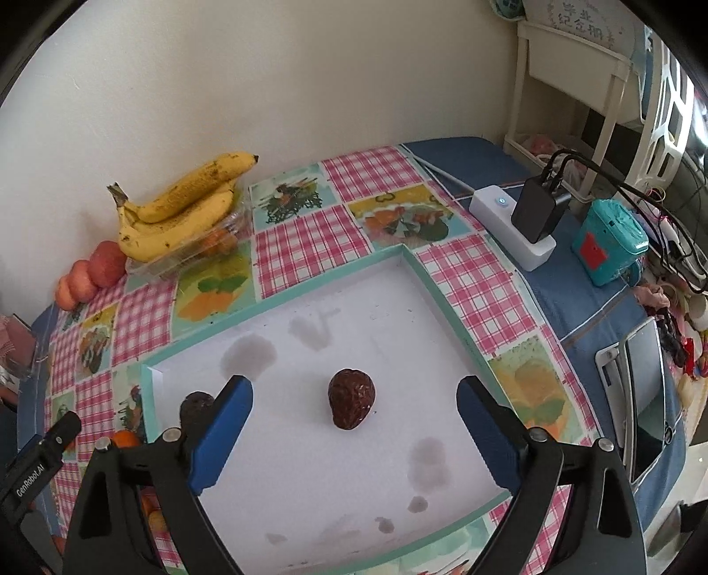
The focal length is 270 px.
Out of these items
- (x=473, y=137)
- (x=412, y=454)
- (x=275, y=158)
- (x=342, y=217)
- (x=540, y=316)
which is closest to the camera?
(x=412, y=454)

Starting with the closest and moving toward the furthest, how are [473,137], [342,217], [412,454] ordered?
[412,454] < [342,217] < [473,137]

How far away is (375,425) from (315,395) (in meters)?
0.053

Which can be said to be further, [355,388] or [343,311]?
[343,311]

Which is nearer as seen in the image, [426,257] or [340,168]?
[426,257]

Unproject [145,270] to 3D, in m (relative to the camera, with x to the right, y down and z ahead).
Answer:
(-0.244, -0.040, 0.250)

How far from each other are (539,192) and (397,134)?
0.280m

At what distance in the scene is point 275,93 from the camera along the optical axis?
0.282m

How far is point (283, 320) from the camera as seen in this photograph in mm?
243

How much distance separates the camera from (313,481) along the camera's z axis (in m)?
0.174

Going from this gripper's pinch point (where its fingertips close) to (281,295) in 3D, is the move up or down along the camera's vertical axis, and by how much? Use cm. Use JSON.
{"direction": "up", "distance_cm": 4.4}

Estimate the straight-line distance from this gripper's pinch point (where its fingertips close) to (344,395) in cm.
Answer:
5.6

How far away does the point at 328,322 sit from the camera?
0.238 meters

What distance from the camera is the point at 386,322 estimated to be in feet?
0.760

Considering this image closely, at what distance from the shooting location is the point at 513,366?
20.3 centimetres

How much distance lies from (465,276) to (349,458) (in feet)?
0.634

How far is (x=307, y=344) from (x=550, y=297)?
0.803 feet

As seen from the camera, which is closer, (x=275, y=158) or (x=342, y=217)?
(x=342, y=217)

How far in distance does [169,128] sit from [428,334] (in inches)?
16.88

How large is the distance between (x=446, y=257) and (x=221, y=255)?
261 mm

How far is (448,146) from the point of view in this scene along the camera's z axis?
389 millimetres

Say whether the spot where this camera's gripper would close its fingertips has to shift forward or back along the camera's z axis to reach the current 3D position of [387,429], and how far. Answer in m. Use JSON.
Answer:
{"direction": "forward", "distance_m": 0.060}

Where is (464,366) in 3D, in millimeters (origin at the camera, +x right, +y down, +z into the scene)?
(91, 51, 204)

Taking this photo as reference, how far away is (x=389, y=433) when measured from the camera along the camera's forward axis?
0.616ft

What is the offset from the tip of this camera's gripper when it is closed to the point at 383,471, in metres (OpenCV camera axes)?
(0.022, 0.088, 0.045)

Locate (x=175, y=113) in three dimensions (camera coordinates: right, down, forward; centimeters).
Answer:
(-24.8, -26.7, 24.7)

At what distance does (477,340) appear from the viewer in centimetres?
21.9
